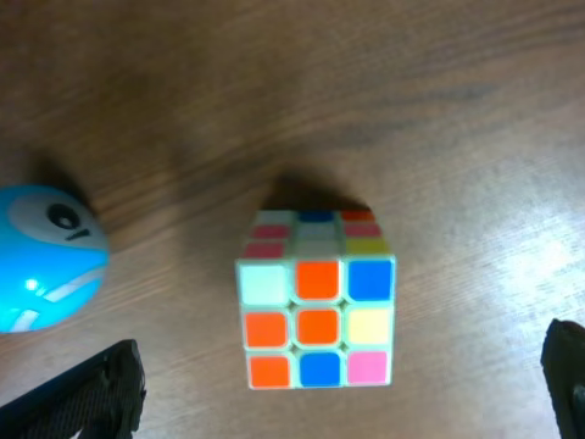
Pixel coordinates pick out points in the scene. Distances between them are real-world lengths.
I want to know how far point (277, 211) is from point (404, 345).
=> ~102 millimeters
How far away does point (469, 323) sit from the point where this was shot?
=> ~205 millimeters
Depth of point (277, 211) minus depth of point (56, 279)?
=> ~36 millimeters
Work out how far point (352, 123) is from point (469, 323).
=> ~124 millimeters
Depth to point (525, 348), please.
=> ~209 millimeters
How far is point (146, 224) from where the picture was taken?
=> ~197 millimeters
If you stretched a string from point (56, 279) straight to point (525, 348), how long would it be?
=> ~229 millimeters
